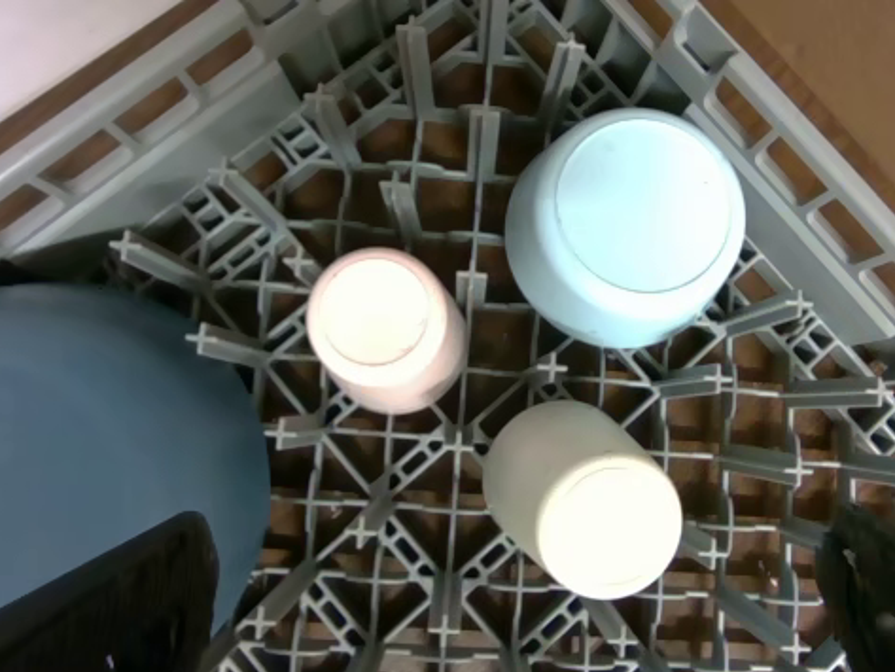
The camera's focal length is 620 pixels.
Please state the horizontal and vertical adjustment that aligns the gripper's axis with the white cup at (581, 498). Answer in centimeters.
right: 2.7 / down: 7.7
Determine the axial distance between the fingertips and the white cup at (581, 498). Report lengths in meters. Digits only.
0.110
